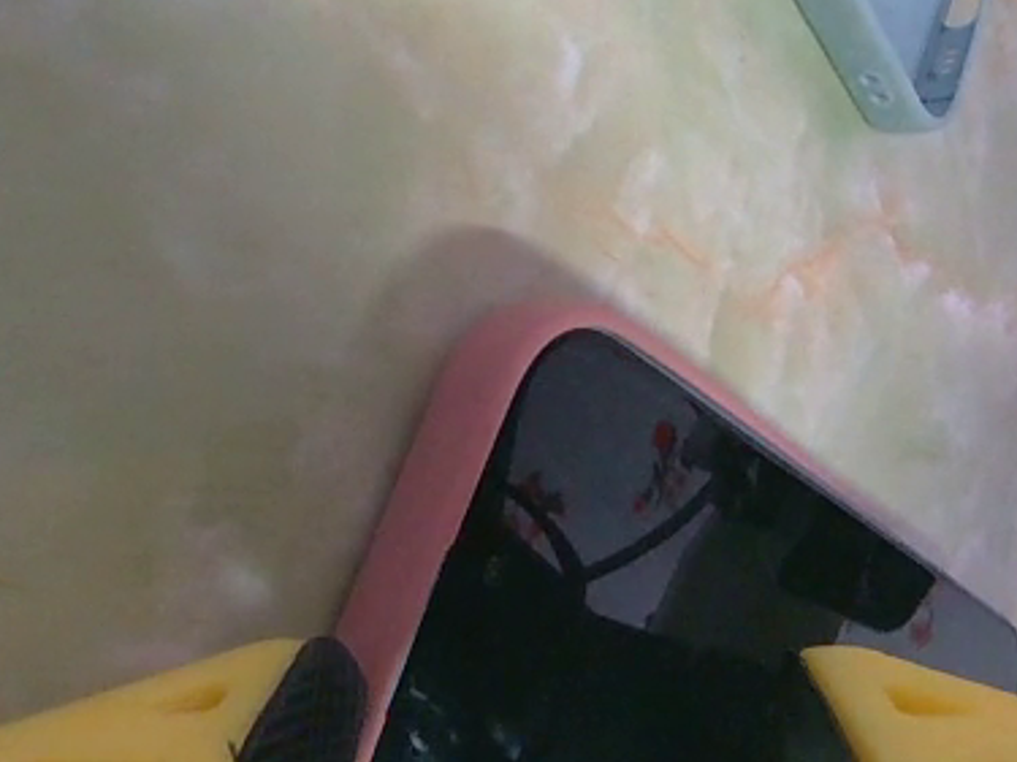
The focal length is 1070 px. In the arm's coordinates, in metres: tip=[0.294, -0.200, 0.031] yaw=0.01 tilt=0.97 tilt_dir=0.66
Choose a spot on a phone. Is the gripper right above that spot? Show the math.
Phone: pixel (606, 760)
Going straight down, the gripper lands at: (466, 608)
Error right in the image: about 0.020 m
Error up in the image: about -0.021 m
Image right, in the arm's axes = (cos(yaw), sin(yaw)) = (cos(0.01), sin(0.01)) = (1.000, 0.010)
Image up, in the arm's axes = (-sin(yaw), cos(yaw)) = (-0.010, 1.000)
Move = error right * image right + error up * image up = 0.020 * (1.000, 0.010) + (-0.021) * (-0.010, 1.000) = (0.020, -0.021) m
Goal = tip + move = (0.294, -0.200) + (0.020, -0.021) = (0.314, -0.221) m
Distance to move = sqrt(0.020^2 + (-0.021)^2) = 0.029 m
Lined up (within 0.02 m)? 0.029 >= 0.02, so no
